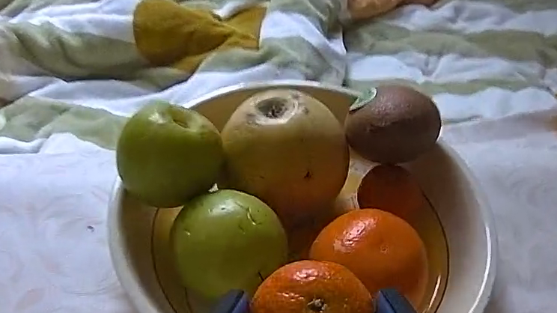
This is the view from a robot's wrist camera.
Input: Which half of the picture (right or left) would you mask so that the kiwi stays visible?
Output: left
Input: To make space for a caption beside the yellow apple, away from the kiwi, should the image be padded on the right or left edge?
Output: left
Input: Would taping a card over the right half of the image leave the cream bowl @ <469, 206> mostly uncovered?
Output: no
Input: Relative to the cream bowl @ <469, 206>, is the camera's pointing error a rightward one?
Output: no
Input: If someone wrongly assumed the tangerine @ <313, 312> and the yellow apple were equally far from the camera, would they overestimate or underestimate how big the tangerine @ <313, 312> is compared with the yellow apple?
Output: overestimate
Input: Suppose a depth-based mist overlay is applied to the picture. Which of the kiwi or the tangerine @ <313, 312> would be hidden more by the mist?
Output: the kiwi
